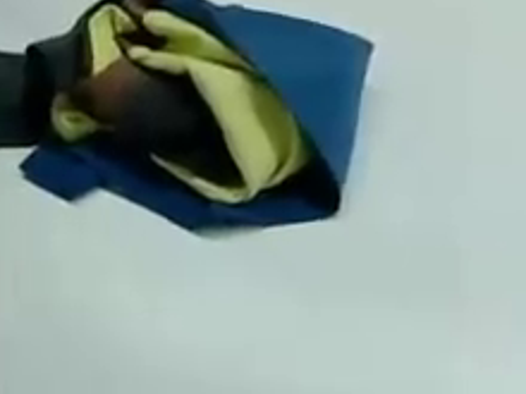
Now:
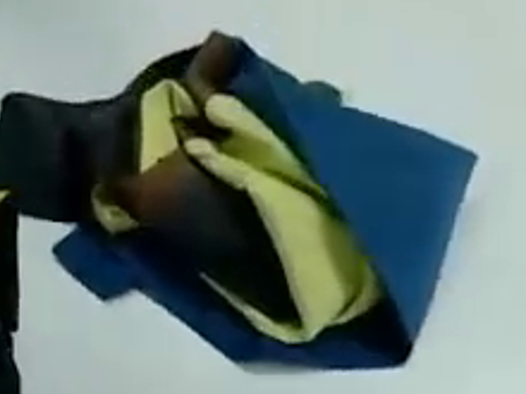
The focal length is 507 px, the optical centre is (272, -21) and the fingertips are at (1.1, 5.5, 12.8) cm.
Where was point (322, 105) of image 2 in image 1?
[240, 15]
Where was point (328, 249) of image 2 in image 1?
[260, 115]
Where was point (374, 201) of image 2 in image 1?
[293, 76]
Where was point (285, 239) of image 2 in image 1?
[222, 108]
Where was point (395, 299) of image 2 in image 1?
[322, 152]
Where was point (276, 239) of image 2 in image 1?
[214, 109]
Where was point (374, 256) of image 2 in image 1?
[299, 116]
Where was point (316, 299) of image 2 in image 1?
[254, 161]
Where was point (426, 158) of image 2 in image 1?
[332, 44]
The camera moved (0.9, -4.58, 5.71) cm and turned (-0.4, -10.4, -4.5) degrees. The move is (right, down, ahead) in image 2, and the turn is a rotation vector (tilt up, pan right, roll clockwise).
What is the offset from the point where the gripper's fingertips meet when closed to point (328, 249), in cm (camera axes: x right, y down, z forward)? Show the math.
In image 1: (260, 115)
Lens distortion: too large to triangulate
Depth ~ 18.6 cm
Right of the camera ~ 2.3 cm
Down from the camera ~ 11.1 cm
Offset = (right, down, depth) - fingertips = (2.3, 11.1, 18.6) - (1.1, 5.5, 12.8) = (1.2, 5.6, 5.8) cm
Between the fingers? no
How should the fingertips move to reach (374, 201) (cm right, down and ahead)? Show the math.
In image 1: (293, 76)
Lens distortion: too large to triangulate
Depth ~ 19.5 cm
Right of the camera ~ 4.3 cm
Down from the camera ~ 9.3 cm
Offset = (right, down, depth) - fingertips = (4.3, 9.3, 19.5) - (1.1, 5.5, 12.8) = (3.2, 3.8, 6.7) cm
Between the fingers? no
